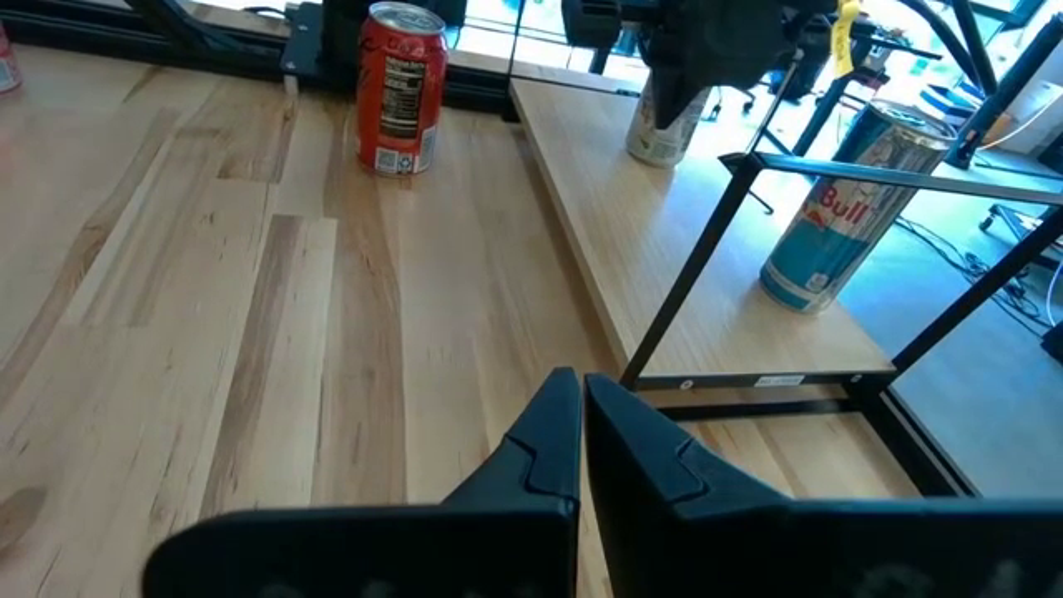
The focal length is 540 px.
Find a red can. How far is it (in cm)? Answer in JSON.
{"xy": [404, 49], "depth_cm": 37.8}
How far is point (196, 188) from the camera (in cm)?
38.4
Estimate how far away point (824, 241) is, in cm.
34.2
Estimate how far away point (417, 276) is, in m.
0.374
